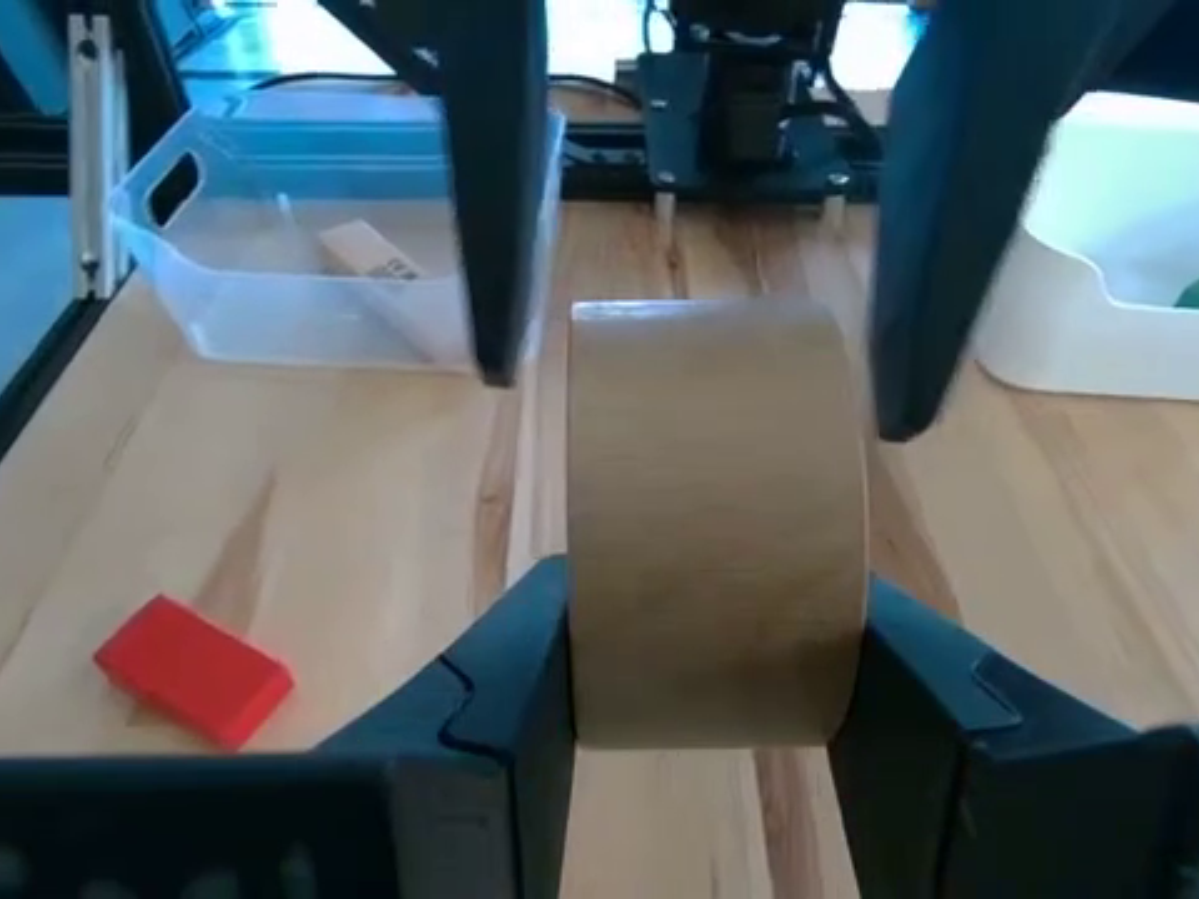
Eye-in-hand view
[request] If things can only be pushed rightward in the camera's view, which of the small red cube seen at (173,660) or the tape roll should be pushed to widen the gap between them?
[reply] the tape roll
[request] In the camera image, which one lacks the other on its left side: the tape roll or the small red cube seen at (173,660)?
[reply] the small red cube
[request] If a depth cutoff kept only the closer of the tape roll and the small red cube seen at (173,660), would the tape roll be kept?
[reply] yes
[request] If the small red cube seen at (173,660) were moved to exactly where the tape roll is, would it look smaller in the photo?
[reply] no
